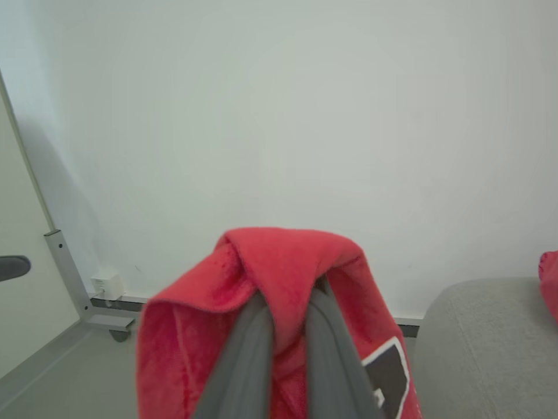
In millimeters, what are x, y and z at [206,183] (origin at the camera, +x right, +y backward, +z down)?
(-202, -817, -71)

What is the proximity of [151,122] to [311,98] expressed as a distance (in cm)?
44.4

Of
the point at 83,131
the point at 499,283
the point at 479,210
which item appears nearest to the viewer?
the point at 499,283

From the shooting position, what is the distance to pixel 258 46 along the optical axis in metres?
0.66

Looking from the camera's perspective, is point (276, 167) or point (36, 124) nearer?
point (276, 167)

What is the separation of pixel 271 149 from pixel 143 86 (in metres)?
0.38

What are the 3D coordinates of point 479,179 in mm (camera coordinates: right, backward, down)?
(440, -601, -67)

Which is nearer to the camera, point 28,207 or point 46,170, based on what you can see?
point 28,207

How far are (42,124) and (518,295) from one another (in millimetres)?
1282

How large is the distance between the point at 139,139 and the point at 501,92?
887 mm

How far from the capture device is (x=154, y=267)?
0.98 metres

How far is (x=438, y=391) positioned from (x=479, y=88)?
562 millimetres

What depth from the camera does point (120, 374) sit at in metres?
0.79

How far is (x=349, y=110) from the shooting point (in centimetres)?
64.5

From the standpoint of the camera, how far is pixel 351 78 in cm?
62.6

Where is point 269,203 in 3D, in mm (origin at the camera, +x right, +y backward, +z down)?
(-25, -777, -14)

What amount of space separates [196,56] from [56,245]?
2.213ft

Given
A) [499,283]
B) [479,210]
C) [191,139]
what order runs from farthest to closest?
[191,139] > [479,210] > [499,283]

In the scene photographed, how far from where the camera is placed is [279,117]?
0.70 metres

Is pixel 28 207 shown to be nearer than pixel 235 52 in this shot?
No

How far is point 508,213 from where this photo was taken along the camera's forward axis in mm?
602

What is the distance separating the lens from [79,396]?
73.0cm

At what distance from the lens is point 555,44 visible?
491 mm
